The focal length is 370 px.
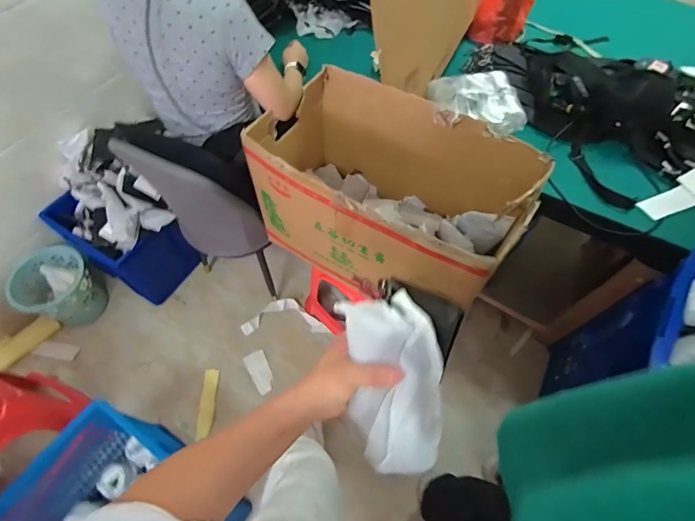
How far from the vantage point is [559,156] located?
3.426 ft

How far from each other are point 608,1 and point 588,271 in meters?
1.280

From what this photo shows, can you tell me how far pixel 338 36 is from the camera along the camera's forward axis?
1.324 m

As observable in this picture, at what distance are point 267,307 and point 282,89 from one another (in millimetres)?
831

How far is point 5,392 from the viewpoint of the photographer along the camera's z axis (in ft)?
3.075

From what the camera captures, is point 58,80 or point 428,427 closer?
point 428,427

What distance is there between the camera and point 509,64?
1.153 m

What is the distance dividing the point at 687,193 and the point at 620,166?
15.7 cm

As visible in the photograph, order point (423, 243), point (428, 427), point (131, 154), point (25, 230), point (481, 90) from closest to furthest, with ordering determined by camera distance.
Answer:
point (428, 427), point (423, 243), point (131, 154), point (481, 90), point (25, 230)

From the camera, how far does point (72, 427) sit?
952mm

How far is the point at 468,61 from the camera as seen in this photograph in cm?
125.4

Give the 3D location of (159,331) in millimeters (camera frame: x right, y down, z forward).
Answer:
(-726, 274, 1417)

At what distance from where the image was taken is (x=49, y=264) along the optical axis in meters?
1.377

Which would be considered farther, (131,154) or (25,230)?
(25,230)

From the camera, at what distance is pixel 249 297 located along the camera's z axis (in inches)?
60.67

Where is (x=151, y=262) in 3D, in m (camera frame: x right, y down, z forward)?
(-0.725, 0.008, 1.358)

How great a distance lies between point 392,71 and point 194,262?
107.5 cm

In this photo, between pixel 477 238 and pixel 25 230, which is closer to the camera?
pixel 477 238

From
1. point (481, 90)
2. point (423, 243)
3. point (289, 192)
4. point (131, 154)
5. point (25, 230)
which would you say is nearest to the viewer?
point (423, 243)

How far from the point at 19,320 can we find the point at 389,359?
1.638 m

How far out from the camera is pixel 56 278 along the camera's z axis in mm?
1400

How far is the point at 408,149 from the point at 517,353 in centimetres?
93.4

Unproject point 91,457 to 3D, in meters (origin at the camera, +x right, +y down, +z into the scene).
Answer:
(-0.709, 0.548, 1.004)
